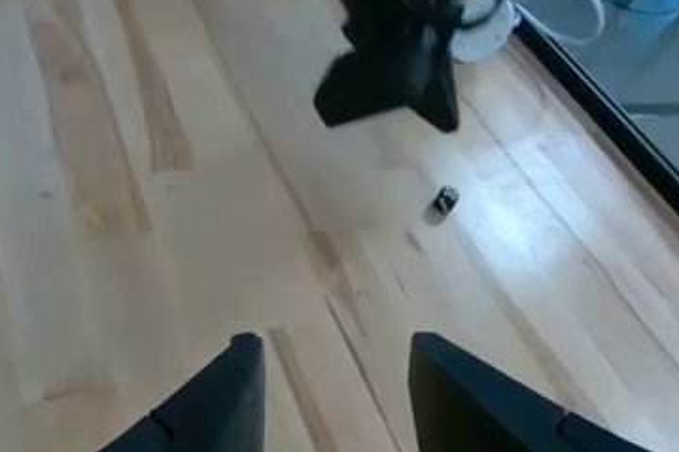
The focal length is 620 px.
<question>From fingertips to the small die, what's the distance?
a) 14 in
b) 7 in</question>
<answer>a)</answer>
